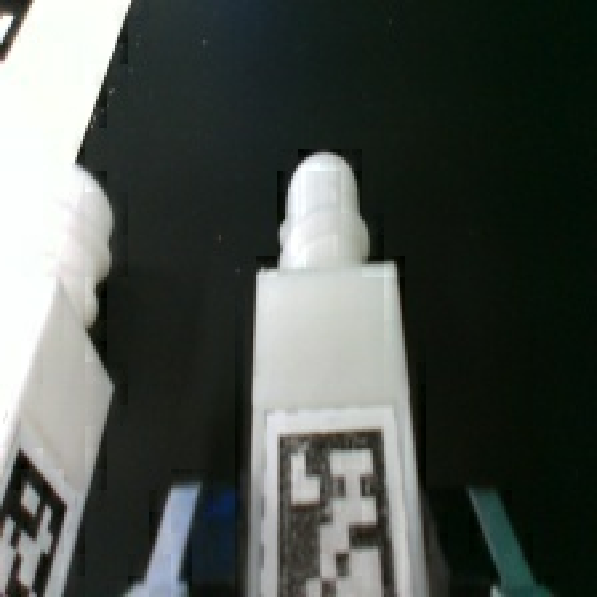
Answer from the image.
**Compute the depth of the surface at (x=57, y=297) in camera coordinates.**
About 92 mm.

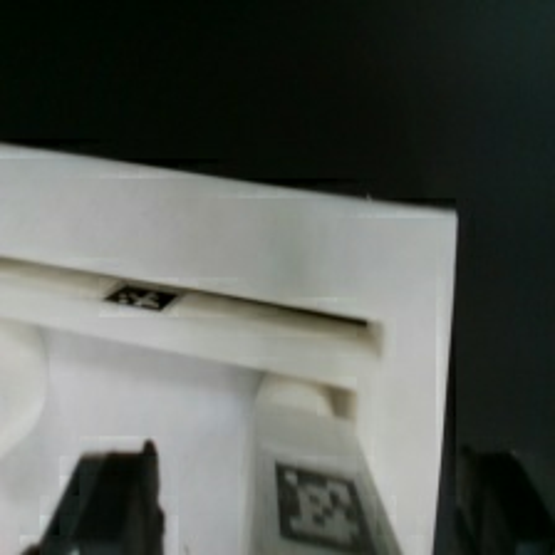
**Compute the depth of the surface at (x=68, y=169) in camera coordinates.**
About 122 mm.

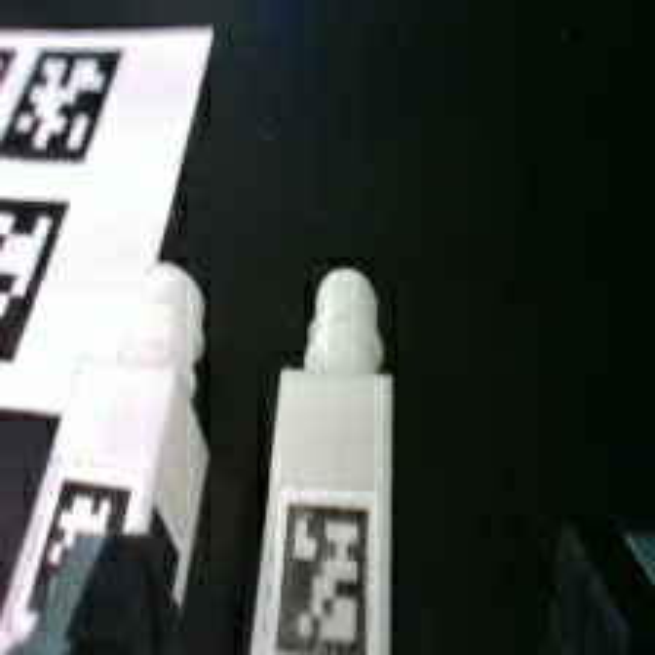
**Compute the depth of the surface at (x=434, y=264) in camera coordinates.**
About 172 mm.

